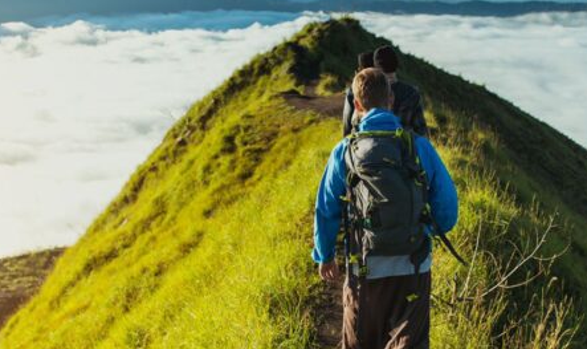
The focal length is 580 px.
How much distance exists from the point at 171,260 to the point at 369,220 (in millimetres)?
11437

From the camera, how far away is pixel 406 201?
16.2ft

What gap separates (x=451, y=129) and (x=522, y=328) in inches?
707

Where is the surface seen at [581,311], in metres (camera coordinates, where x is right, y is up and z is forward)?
(5.35, -2.54, 10.30)

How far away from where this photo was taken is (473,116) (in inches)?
1409

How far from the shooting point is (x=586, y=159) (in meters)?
42.1

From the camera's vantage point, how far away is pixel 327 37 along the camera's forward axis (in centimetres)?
3570

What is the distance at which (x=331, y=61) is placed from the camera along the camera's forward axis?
33.0 meters

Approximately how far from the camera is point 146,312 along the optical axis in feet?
34.7

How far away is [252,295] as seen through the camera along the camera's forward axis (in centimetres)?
709

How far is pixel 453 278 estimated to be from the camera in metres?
7.48

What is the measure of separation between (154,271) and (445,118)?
56.6 ft

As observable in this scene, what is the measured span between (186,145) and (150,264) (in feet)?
51.0

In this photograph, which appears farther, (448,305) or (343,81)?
(343,81)

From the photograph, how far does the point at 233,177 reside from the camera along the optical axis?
20173 mm

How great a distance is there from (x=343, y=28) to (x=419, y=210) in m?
33.9

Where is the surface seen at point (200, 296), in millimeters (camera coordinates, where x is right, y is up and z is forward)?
(-1498, -1999, 9639)

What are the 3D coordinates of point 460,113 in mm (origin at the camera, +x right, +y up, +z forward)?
(10088, 3680, 34517)

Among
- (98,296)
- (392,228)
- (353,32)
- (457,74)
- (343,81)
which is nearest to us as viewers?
(392,228)

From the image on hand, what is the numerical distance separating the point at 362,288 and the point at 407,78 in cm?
3111

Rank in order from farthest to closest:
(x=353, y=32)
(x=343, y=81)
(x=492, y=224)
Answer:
1. (x=353, y=32)
2. (x=343, y=81)
3. (x=492, y=224)

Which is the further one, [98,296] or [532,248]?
[98,296]

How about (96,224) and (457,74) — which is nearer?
(96,224)
